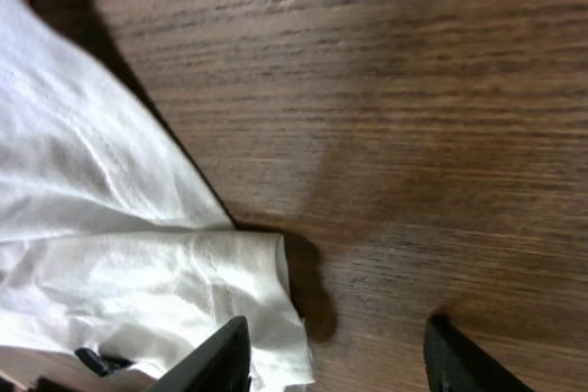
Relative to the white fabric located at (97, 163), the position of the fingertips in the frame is lower.
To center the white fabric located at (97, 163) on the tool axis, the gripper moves 0.066 meters to the left and 0.040 meters up.
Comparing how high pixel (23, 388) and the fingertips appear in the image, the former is lower.
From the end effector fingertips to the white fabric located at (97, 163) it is 0.080 meters.
